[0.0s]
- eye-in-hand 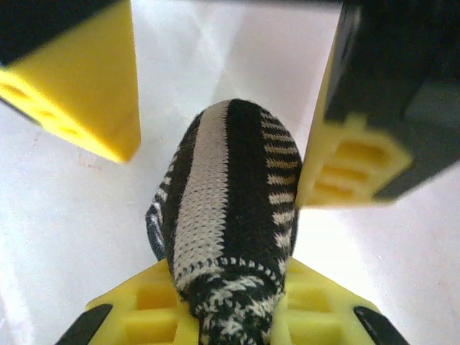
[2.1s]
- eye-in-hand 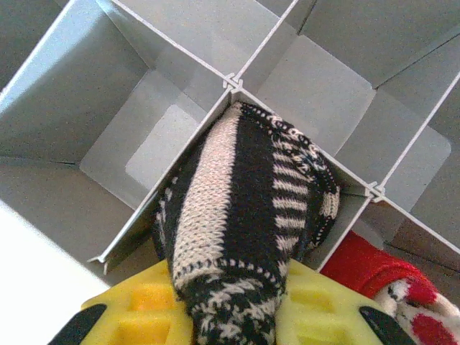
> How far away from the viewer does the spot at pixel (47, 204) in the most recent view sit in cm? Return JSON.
{"value_cm": 10.9}
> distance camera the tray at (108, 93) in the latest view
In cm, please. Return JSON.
{"value_cm": 14.9}
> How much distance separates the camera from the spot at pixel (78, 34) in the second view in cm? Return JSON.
{"value_cm": 10.6}
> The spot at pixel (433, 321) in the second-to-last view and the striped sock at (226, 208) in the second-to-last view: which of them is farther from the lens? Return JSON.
{"value": "spot at pixel (433, 321) in the second-to-last view"}
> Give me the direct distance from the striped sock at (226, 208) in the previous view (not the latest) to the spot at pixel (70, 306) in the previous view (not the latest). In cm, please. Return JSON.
{"value_cm": 10.6}
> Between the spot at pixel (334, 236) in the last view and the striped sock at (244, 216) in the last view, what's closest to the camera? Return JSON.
{"value": "striped sock at (244, 216) in the last view"}
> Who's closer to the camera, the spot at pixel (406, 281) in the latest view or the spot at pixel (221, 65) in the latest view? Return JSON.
{"value": "spot at pixel (406, 281) in the latest view"}
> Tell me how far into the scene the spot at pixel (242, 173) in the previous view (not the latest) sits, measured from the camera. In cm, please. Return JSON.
{"value_cm": 7.1}
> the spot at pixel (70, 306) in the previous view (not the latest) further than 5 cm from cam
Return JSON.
{"value": true}
